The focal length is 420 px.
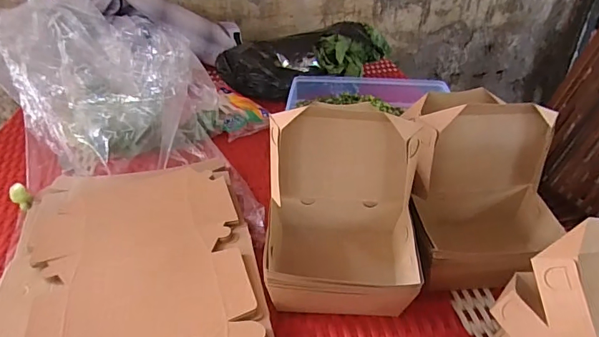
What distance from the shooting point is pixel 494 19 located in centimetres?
131.2

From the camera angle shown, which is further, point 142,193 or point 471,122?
point 142,193

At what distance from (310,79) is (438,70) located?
2.482 feet

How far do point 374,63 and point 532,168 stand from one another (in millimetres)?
502

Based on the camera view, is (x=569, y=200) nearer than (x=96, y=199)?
No

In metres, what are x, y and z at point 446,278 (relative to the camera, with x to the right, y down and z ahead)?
(0.155, 0.116, 0.448)

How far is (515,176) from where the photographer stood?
0.46 m

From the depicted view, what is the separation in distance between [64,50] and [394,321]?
0.59 meters

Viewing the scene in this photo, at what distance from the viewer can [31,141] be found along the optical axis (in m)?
0.60

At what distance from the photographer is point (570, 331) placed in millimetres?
291

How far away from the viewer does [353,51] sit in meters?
0.88

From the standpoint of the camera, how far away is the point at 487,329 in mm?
408

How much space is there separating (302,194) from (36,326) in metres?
0.27

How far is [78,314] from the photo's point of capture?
0.39 meters

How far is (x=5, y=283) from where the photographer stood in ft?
1.42

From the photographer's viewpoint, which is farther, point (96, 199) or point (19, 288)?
point (96, 199)

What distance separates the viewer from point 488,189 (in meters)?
0.47

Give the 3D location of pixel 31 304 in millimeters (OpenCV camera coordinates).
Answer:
(-254, 129, 402)

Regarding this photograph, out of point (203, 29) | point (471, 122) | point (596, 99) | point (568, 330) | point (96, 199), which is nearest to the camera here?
point (568, 330)

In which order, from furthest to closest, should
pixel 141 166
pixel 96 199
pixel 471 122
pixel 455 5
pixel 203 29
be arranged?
pixel 455 5 > pixel 203 29 > pixel 141 166 > pixel 96 199 > pixel 471 122

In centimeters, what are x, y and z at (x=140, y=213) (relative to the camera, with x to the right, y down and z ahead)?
(-19.4, 5.4, 51.6)

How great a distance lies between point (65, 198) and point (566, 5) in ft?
4.85

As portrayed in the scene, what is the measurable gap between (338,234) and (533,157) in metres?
0.22
